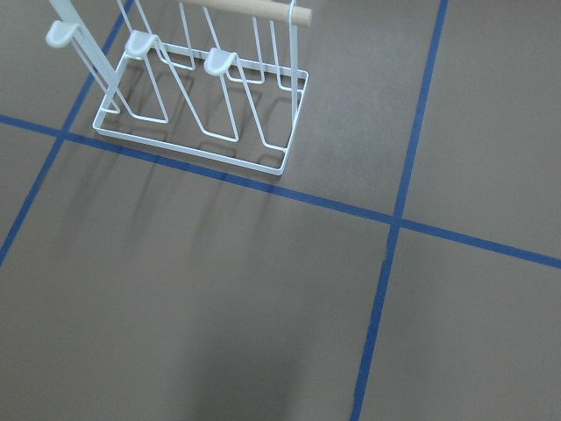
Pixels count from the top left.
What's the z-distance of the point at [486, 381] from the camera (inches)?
~15 inches

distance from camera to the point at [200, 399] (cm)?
~39 centimetres

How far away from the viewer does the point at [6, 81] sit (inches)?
~20 inches

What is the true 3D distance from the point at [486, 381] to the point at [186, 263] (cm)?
~32 centimetres

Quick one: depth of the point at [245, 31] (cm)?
~52 centimetres

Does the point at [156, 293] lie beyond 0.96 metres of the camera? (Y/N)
N

